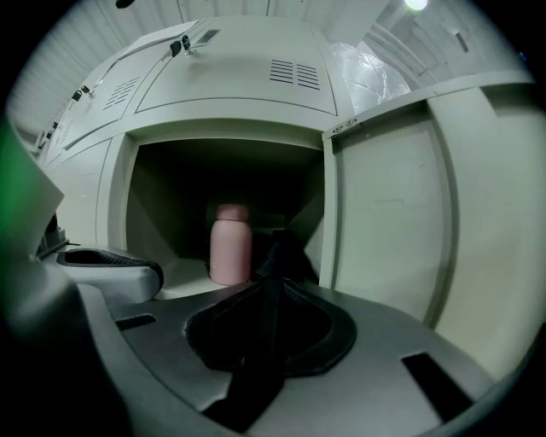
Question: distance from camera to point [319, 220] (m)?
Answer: About 0.23 metres.

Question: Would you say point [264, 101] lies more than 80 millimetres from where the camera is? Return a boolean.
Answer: true

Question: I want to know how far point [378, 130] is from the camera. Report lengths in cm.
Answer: Looks like 8 centimetres.

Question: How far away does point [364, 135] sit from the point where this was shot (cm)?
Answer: Roughly 9 centimetres.

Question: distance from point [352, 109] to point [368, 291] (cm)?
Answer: Roughly 21 centimetres.

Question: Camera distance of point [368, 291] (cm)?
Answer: Around 9 centimetres.

